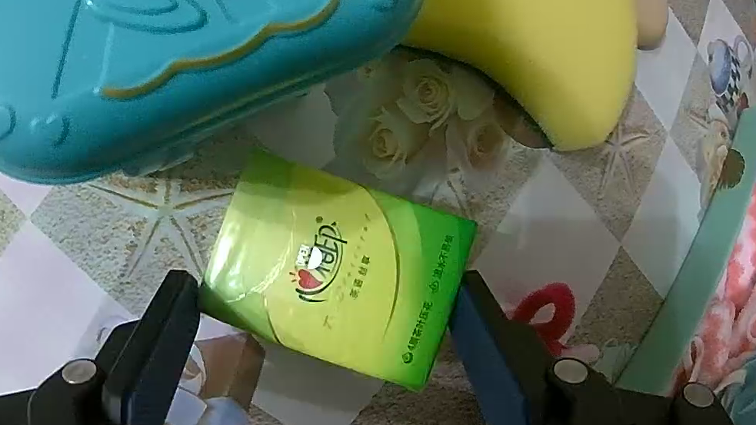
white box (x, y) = No white box visible
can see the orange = 0
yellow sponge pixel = (534, 14)
